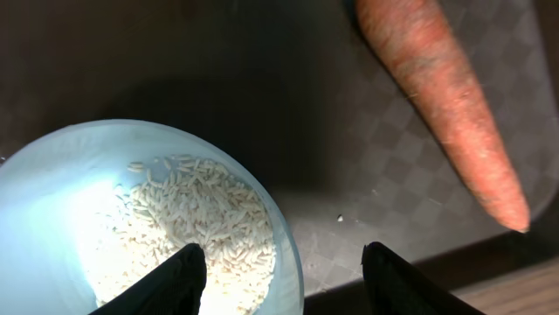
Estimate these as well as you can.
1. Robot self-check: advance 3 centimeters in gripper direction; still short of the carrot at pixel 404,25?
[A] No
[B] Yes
B
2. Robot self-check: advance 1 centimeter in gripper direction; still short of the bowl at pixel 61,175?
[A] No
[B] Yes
B
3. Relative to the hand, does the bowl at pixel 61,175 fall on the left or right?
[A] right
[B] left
B
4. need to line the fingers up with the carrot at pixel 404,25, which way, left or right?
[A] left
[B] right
B
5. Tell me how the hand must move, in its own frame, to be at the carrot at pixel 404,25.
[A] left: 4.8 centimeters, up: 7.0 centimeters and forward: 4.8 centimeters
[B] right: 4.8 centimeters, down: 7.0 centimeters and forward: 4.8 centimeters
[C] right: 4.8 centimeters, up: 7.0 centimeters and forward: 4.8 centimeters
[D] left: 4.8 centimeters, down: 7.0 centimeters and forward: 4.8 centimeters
C
